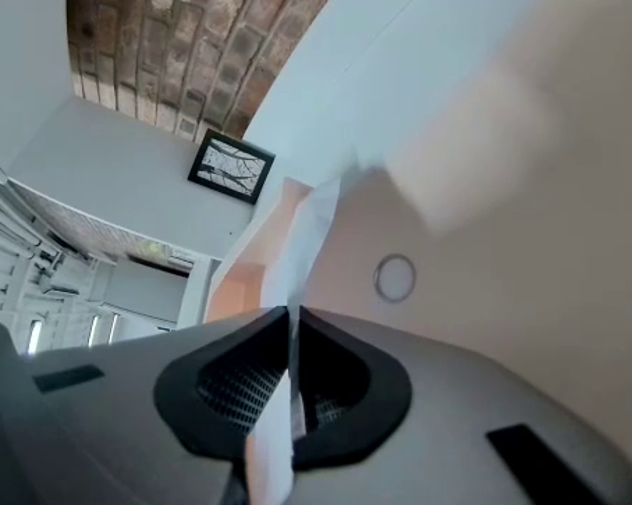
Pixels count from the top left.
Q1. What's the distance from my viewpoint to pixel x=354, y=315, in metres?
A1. approx. 0.148 m

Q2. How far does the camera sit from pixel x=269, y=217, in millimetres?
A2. approx. 165 mm

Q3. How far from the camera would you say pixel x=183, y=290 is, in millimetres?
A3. approx. 2129 mm

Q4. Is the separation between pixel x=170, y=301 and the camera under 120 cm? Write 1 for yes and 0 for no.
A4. 0

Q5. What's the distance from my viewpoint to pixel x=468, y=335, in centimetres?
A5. approx. 8.8 cm

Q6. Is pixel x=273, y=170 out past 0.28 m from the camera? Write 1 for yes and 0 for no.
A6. 1

